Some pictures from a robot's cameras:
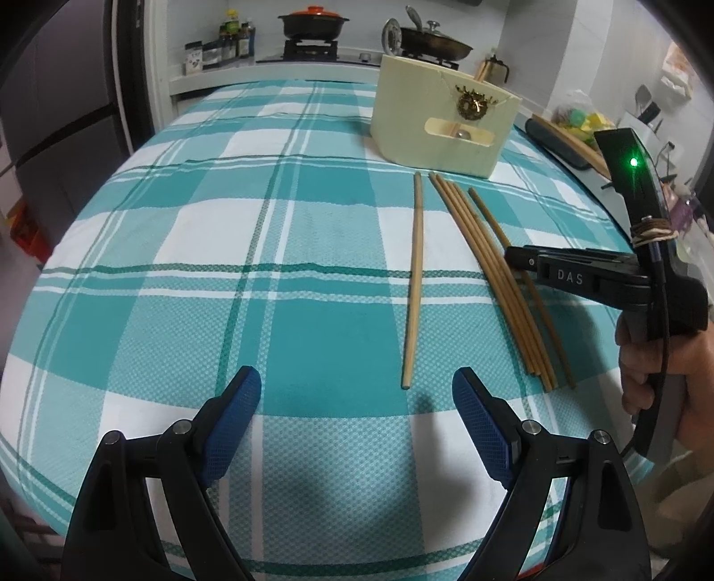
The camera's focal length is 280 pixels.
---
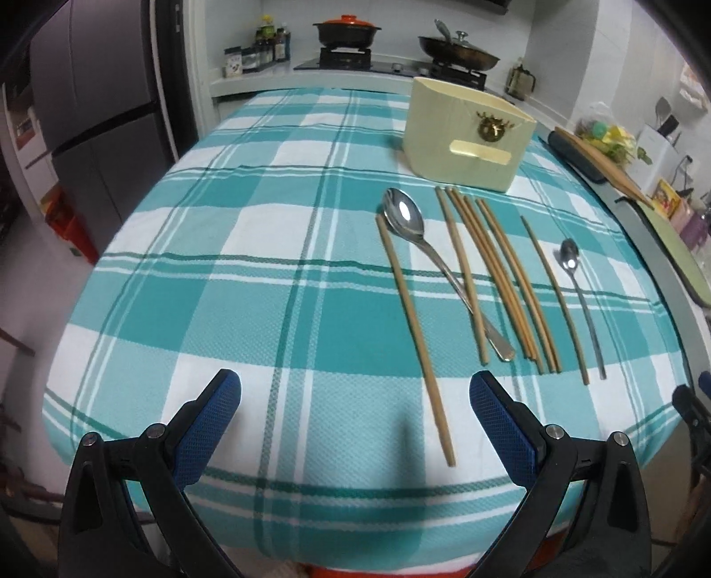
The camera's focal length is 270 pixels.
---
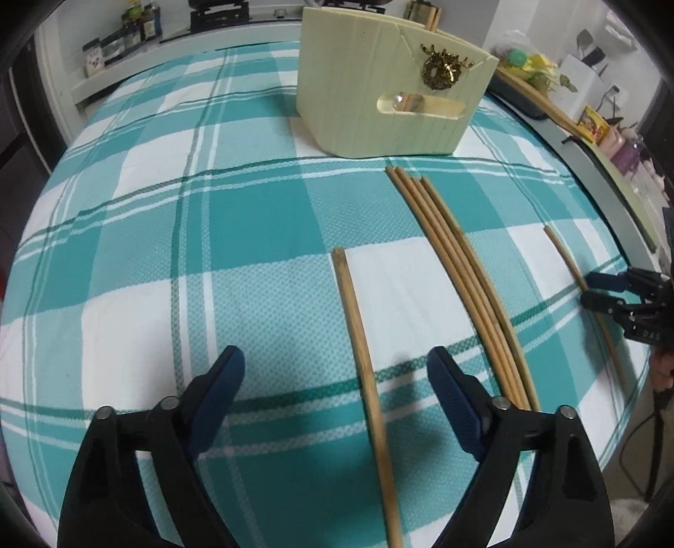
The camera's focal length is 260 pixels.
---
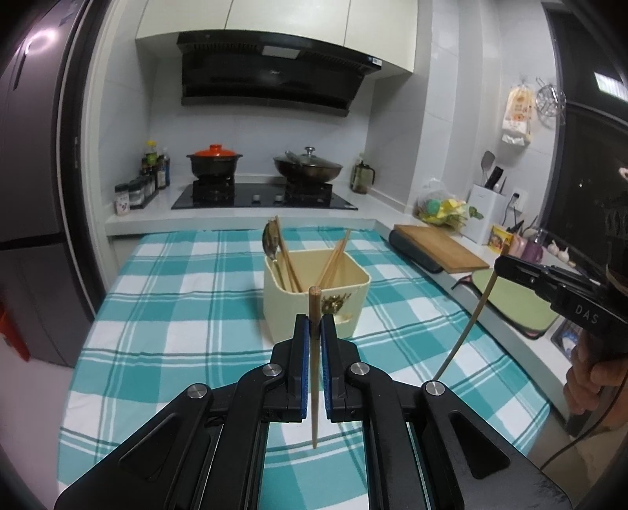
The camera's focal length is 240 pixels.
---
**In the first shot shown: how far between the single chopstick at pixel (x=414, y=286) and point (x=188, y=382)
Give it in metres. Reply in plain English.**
Straight-line distance, the single chopstick at pixel (x=414, y=286) to point (x=188, y=382): 0.149 metres.

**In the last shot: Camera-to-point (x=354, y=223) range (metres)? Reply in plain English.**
Point (x=354, y=223) appears at a camera distance of 0.920 metres.

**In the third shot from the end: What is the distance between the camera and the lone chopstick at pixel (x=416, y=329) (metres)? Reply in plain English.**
The camera is separated from the lone chopstick at pixel (x=416, y=329) by 0.198 metres.

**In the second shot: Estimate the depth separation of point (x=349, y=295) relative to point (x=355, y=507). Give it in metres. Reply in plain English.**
The camera's distance to point (x=349, y=295) is greater than its distance to point (x=355, y=507) by 0.092 metres.

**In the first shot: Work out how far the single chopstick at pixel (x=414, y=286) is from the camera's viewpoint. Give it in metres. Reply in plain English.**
The single chopstick at pixel (x=414, y=286) has a depth from the camera of 0.179 metres.

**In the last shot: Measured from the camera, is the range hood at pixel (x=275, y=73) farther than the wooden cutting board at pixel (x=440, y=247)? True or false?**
True

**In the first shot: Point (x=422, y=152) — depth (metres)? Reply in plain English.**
The camera sees point (x=422, y=152) at a depth of 0.278 metres.

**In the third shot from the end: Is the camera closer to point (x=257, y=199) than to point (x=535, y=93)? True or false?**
True

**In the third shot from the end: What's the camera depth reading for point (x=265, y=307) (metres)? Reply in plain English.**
Seen from the camera, point (x=265, y=307) lies at a depth of 0.203 metres.

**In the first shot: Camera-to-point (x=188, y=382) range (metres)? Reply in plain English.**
Looking through the camera, point (x=188, y=382) is about 0.123 metres away.

